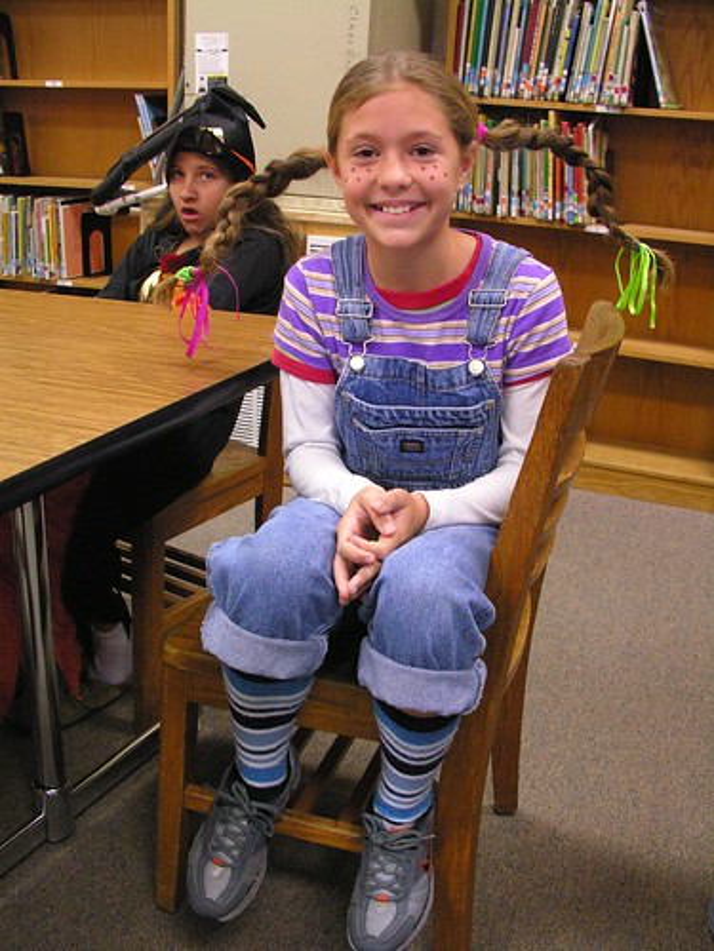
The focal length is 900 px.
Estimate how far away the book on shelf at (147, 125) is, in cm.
331.8
